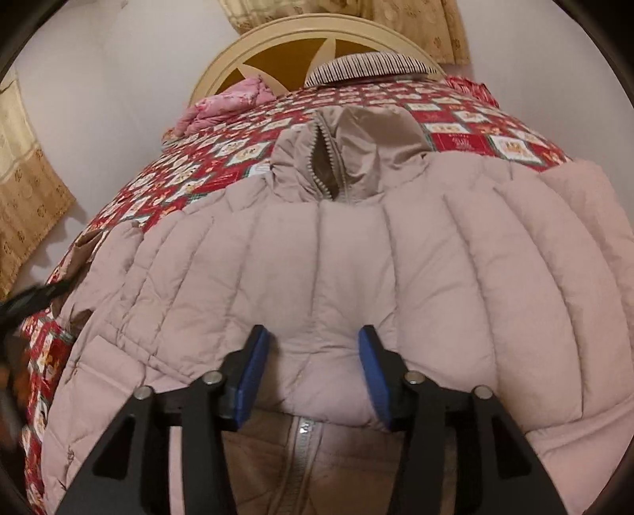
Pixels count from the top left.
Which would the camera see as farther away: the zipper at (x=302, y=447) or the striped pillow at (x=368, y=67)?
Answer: striped pillow
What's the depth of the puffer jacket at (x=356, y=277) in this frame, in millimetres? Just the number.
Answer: 139
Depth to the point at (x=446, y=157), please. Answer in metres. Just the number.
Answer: 0.197
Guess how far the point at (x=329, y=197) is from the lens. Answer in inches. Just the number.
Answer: 7.8
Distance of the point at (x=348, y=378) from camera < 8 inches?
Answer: Yes
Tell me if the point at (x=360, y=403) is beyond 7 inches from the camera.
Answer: No
